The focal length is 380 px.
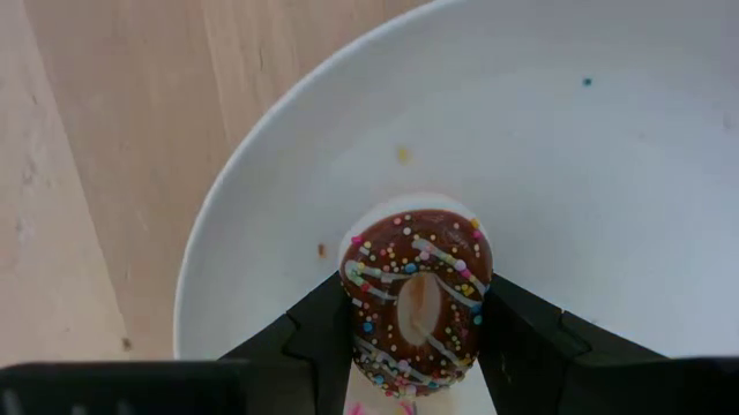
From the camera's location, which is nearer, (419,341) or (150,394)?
(150,394)

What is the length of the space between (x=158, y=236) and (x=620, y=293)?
0.137 m

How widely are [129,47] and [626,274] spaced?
0.487 feet

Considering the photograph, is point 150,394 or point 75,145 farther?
point 75,145

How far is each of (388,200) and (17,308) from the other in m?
0.130

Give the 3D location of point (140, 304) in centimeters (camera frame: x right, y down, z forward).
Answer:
(-7.6, 3.1, 12.1)

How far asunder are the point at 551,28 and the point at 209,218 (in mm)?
87

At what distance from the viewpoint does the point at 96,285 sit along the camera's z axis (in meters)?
0.119

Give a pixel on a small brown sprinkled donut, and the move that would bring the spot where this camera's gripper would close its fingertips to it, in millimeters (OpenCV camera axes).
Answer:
[417,301], offset (0, 2, -24)

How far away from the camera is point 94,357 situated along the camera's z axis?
128 mm

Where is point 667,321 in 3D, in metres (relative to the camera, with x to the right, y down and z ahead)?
(0.087, 0.032, 0.108)

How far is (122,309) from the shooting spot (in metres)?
0.122

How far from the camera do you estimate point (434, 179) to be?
0.098 metres

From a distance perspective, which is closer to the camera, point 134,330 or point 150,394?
point 150,394

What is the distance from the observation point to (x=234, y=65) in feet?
0.318

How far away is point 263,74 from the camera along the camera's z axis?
97mm

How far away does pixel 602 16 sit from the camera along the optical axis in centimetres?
7.6

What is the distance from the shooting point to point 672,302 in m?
0.106
